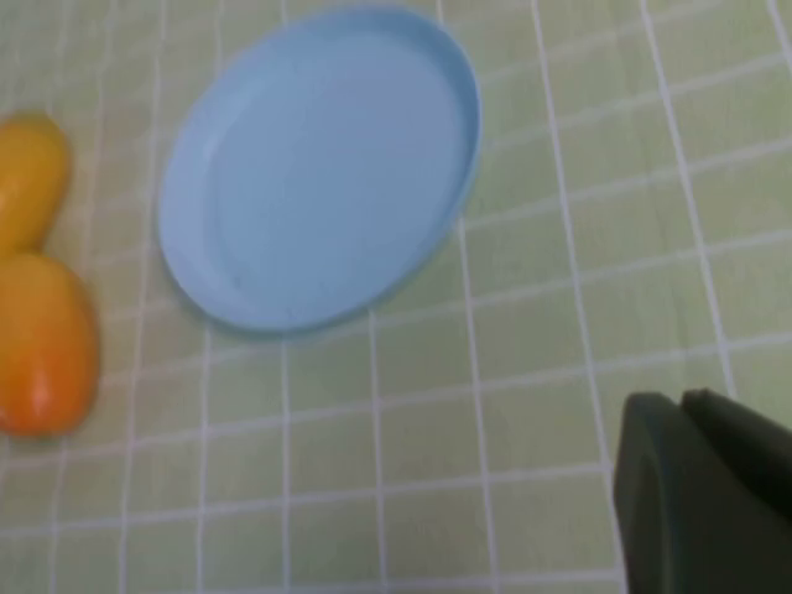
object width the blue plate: 19 cm.
